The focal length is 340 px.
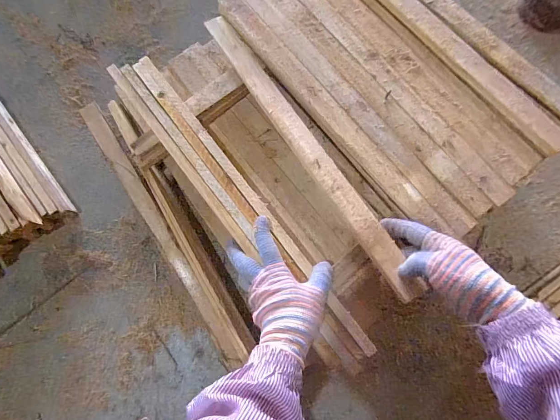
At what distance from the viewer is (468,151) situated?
47.7cm

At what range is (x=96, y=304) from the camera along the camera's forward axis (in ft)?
1.69

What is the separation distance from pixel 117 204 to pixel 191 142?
0.20 metres

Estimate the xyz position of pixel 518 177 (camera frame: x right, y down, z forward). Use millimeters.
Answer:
(314, -44, 476)

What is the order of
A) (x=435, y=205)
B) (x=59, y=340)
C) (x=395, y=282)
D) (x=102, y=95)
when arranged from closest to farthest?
(x=395, y=282)
(x=435, y=205)
(x=59, y=340)
(x=102, y=95)

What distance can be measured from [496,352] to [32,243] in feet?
2.09

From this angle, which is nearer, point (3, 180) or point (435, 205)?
point (435, 205)

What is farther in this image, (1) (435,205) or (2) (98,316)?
(2) (98,316)

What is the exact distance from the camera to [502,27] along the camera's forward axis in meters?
0.66

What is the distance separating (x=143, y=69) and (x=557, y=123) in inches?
23.30

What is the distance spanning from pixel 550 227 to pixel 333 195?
0.39 meters

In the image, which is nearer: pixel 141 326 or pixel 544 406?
pixel 544 406

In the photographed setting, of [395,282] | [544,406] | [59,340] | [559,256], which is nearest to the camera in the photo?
[544,406]

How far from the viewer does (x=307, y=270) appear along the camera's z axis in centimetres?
42.4

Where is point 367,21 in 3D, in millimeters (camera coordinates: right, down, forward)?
(133, -291, 539)

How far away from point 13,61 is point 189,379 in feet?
2.29

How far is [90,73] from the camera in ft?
2.11

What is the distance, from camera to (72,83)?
63.9 centimetres

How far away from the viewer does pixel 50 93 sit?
0.63 meters

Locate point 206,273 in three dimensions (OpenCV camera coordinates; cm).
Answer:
(-10.4, 8.9, 47.6)

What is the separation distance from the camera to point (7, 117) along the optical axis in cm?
60.6

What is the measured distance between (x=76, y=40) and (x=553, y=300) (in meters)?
0.95

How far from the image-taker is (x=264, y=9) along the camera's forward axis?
0.54 m
